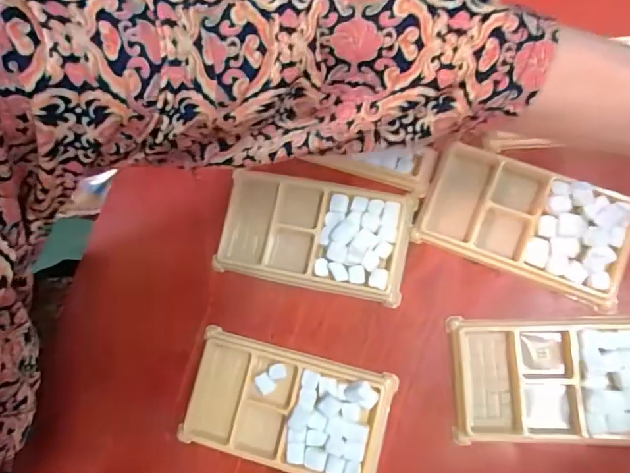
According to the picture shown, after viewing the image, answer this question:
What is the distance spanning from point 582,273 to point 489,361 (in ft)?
0.27

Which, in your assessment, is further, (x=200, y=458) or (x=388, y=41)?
(x=200, y=458)

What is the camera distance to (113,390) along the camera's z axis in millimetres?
359

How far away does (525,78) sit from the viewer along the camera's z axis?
201 millimetres

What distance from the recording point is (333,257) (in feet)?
1.10

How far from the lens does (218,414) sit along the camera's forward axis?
33.2 centimetres

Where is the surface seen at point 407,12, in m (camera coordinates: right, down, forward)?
(0.038, -0.092, 0.199)

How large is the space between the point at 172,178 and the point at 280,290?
12.3cm

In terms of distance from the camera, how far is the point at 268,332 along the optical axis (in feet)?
1.13

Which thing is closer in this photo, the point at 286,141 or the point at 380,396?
the point at 286,141

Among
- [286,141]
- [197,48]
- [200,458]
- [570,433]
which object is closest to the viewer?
[197,48]

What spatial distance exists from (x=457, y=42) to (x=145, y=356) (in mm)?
296

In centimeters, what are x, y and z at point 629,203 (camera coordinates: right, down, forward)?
(20.4, -2.2, 31.1)

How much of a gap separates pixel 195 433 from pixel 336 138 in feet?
0.74

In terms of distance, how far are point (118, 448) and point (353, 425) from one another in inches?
6.88

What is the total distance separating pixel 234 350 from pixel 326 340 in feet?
0.21

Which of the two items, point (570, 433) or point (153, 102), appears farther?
point (570, 433)

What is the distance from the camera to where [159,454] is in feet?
1.13

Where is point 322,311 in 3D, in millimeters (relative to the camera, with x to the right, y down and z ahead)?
(6, 53, 342)

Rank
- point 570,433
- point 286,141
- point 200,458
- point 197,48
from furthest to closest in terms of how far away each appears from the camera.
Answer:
point 200,458 → point 570,433 → point 286,141 → point 197,48

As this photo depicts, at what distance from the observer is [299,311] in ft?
1.13

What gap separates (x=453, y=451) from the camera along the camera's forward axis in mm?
316

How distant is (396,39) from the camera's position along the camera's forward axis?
20.2cm
